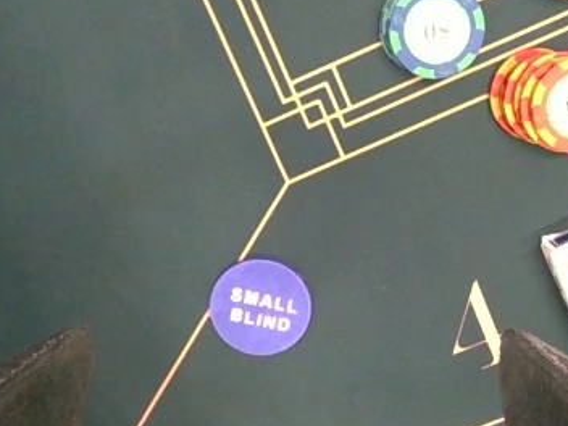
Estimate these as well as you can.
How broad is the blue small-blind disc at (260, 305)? roughly 49 millimeters
